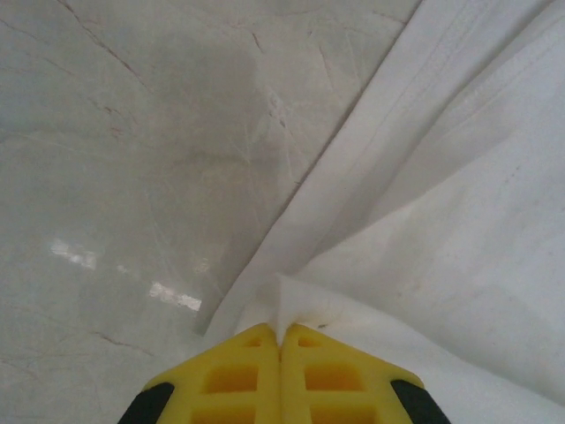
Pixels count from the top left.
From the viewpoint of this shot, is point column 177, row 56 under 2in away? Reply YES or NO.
NO
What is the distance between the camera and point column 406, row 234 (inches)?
Estimated at 5.7in.
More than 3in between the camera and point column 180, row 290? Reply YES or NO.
YES
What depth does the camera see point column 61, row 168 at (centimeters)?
Around 11.1cm.
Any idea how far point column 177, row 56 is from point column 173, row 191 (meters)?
Looks like 0.043m.
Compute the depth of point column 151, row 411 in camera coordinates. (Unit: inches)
That's 2.2in.
